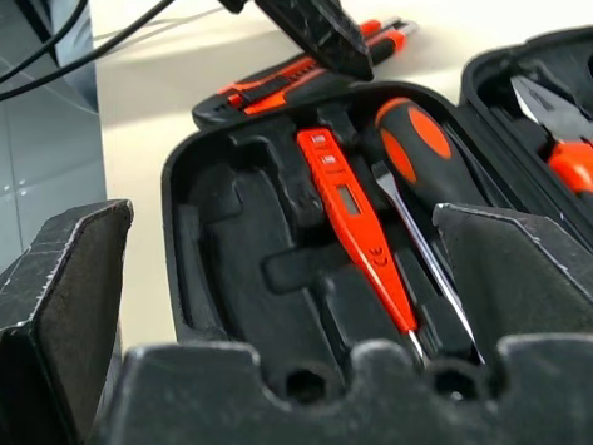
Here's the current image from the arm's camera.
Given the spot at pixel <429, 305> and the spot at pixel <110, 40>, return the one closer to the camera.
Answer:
the spot at pixel <429, 305>
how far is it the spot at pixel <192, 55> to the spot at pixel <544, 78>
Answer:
about 20.2 centimeters
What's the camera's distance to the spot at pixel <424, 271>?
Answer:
about 19.9 centimeters
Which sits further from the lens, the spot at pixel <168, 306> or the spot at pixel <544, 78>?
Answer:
the spot at pixel <544, 78>
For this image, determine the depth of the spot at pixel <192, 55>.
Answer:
about 31.5 centimeters
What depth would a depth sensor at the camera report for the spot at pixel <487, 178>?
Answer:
about 21.8 centimeters
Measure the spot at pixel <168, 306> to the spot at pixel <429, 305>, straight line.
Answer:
about 10.3 centimeters
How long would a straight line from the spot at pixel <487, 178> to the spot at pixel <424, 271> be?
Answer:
about 5.2 centimeters
